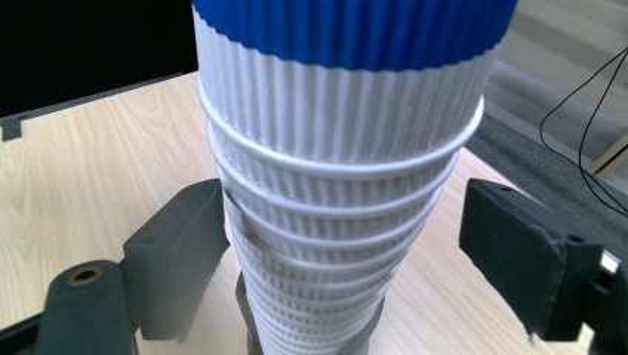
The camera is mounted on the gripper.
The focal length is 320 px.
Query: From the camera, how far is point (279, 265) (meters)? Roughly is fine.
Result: I'd say 0.09 m.
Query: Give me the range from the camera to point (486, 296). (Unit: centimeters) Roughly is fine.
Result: I'd say 33 cm.
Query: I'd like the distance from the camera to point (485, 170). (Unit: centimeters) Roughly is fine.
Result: The camera is 44 cm from point (485, 170).
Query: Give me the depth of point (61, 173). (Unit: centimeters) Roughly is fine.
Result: It's roughly 40 cm from the lens.
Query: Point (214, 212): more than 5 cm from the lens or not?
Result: Yep.
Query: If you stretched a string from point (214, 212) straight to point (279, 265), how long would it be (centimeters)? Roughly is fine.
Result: Looks like 2 cm.
